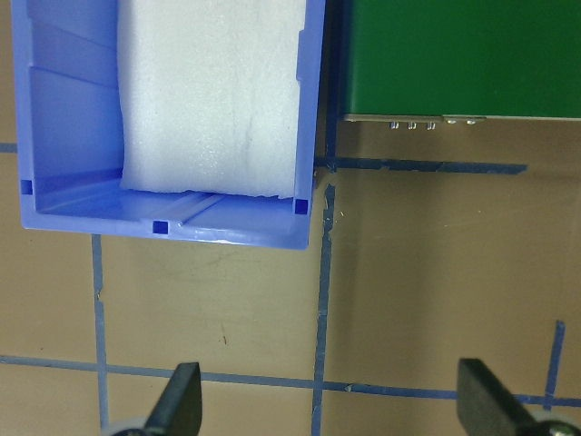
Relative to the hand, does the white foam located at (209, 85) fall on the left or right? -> left
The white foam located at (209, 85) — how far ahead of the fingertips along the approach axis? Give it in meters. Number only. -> 0.238
